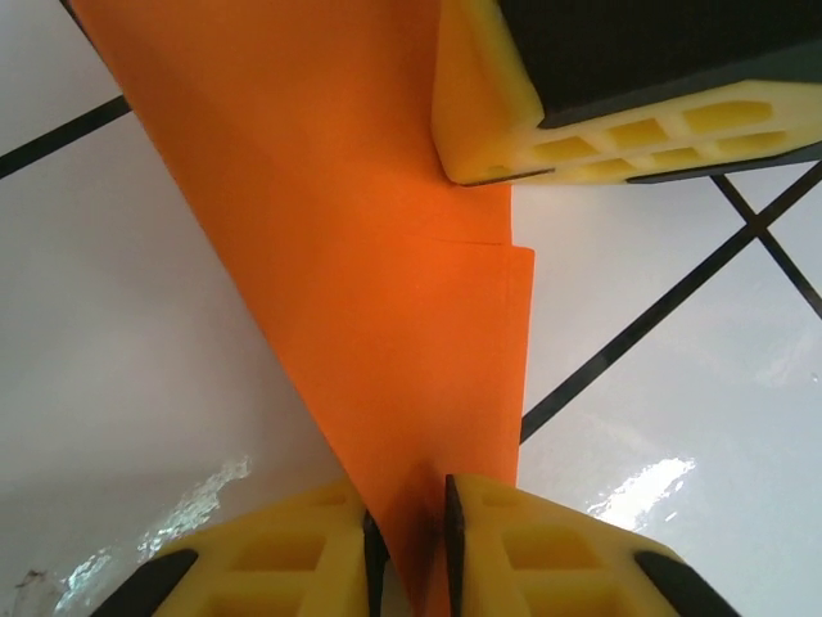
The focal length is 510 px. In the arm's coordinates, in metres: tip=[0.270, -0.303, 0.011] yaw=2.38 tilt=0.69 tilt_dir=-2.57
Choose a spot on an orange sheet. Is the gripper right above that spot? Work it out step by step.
Orange sheet: at (380, 275)
Spot straight below the gripper: (416, 496)
Gap right in the image ≈ -0.007 m
Gap up in the image ≈ 0.042 m
Image right, in the arm's axes = (cos(yaw), sin(yaw)) = (cos(2.38), sin(2.38)) = (-0.724, 0.690)
Image up, in the arm's axes = (-sin(yaw), cos(yaw)) = (-0.690, -0.724)
Move = gap right * image right + gap up * image up = -0.007 * (-0.724, 0.690) + 0.042 * (-0.690, -0.724) = (-0.024, -0.035) m
New position = tip + move = (0.270, -0.303) + (-0.024, -0.035) = (0.246, -0.338) m
Distance to move = sqrt((-0.024)^2 + (-0.035)^2) = 0.042 m
Lined up (within 0.02 m)? 0.042 >= 0.02, so no
